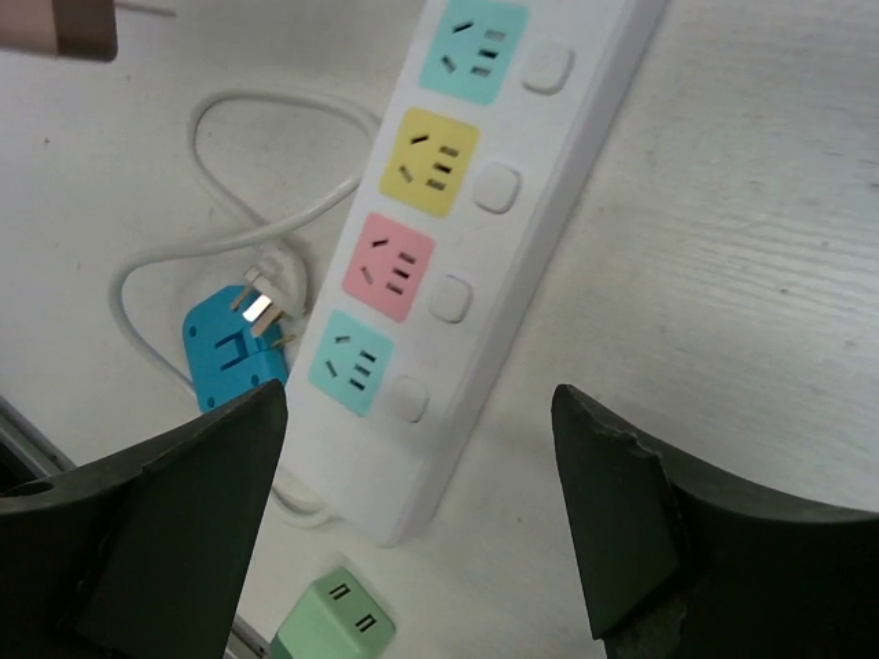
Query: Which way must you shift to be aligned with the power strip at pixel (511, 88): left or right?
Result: Right.
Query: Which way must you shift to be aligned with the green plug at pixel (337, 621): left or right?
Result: Left.
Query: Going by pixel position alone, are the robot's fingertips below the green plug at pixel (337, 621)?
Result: No.
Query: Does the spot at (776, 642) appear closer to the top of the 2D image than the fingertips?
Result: No.
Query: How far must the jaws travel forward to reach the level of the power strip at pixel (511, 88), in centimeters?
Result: 10.0 cm.
